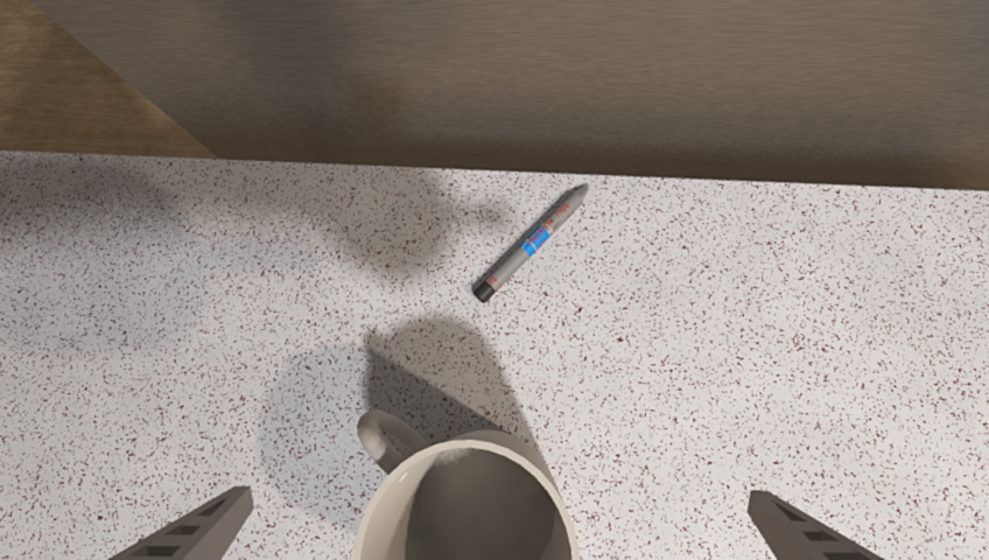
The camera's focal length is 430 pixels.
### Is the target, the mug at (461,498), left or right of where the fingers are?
Measured against the claw, the mug at (461,498) lies left.

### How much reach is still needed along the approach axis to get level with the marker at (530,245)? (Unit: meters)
Measured along the approach axis, the fingertips are short of the marker at (530,245) by 0.225 meters.

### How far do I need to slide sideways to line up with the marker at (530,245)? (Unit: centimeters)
The TCP must translate sideways to align with the marker at (530,245), by 2.1 centimeters right.

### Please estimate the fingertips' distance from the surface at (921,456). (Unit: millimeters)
Right now, the surface at (921,456) is 313 millimeters from the gripper tips.

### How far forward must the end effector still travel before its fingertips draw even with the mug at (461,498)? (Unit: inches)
Along where the gripper points, the separation between its tips and the mug at (461,498) is 5.9 inches.

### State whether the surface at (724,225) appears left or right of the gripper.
In the photo, the surface at (724,225) is found to the right of the gripper.

